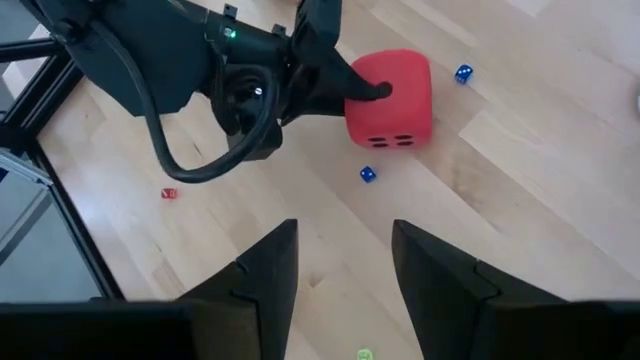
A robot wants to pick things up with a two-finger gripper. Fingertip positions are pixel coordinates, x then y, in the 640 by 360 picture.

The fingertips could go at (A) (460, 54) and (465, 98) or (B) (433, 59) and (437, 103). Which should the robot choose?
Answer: A

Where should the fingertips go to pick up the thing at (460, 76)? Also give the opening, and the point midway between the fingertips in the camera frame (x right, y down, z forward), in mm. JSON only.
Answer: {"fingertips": [[450, 87], [476, 63]], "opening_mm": 37, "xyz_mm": [157, -112, 350]}

